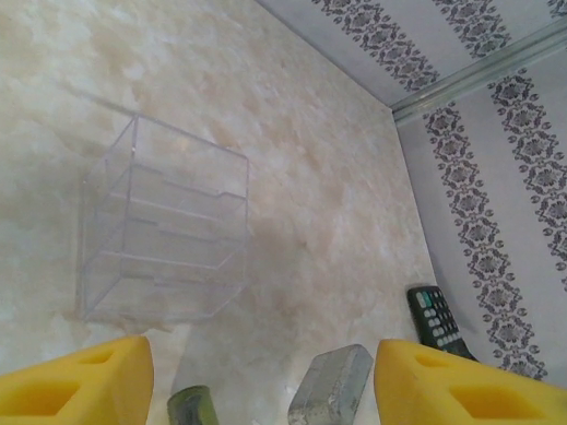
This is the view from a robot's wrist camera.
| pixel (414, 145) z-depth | 924 mm |
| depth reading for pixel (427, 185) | 886 mm |
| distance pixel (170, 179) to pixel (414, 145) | 691 mm |
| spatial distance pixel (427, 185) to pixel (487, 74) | 237 mm |
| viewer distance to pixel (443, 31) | 746 mm |
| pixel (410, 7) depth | 686 mm |
